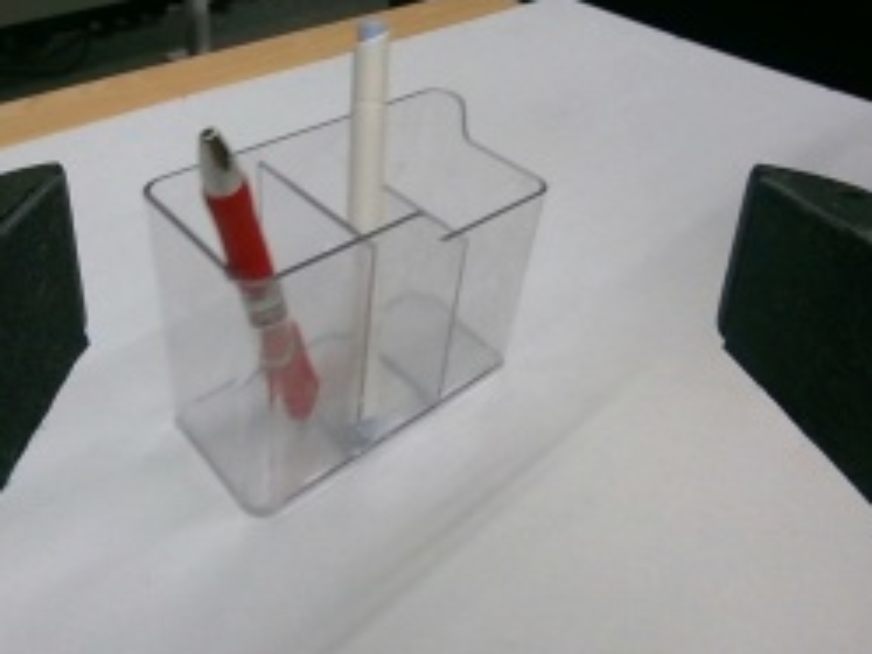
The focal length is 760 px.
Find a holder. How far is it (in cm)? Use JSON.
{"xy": [400, 292], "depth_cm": 24.1}
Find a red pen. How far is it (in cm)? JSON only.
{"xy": [292, 379], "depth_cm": 22.8}
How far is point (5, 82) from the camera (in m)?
2.068
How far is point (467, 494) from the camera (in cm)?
26.9
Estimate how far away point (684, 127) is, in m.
0.508
